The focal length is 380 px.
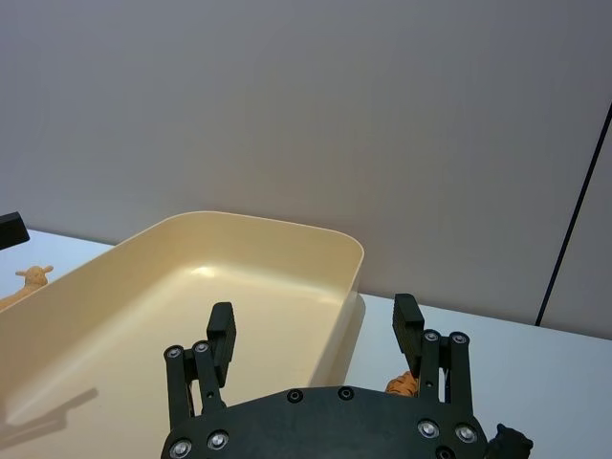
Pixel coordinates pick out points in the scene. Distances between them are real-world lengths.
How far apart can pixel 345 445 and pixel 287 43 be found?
1.238ft

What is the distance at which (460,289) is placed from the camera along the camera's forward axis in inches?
17.04

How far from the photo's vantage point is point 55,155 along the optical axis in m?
0.516

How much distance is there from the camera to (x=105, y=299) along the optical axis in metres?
0.383

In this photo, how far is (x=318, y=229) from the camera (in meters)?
0.433

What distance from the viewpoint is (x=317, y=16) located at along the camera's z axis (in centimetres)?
36.4

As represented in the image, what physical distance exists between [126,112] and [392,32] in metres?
0.325

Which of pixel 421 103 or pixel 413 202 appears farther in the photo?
pixel 413 202

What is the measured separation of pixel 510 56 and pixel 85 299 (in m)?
0.459

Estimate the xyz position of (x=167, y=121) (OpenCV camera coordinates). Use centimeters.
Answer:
(-16.9, -13.0, 45.1)

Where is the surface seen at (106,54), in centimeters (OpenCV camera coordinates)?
(-23.7, -20.7, 43.8)

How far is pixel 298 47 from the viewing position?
381mm

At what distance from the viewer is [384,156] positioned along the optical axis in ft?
1.311

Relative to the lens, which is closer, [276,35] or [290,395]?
[290,395]

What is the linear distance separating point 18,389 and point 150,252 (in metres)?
0.174

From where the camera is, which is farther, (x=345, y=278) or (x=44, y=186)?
(x=44, y=186)

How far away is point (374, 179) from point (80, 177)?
404 mm

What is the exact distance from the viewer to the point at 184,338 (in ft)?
1.253

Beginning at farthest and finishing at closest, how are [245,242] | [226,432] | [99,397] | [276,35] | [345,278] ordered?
[245,242] → [345,278] → [276,35] → [99,397] → [226,432]

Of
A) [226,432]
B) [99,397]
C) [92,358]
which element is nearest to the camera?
[226,432]

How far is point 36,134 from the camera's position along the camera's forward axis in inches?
20.08

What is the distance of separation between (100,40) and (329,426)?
0.495 meters

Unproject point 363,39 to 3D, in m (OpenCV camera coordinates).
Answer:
(0.054, -0.184, 0.362)
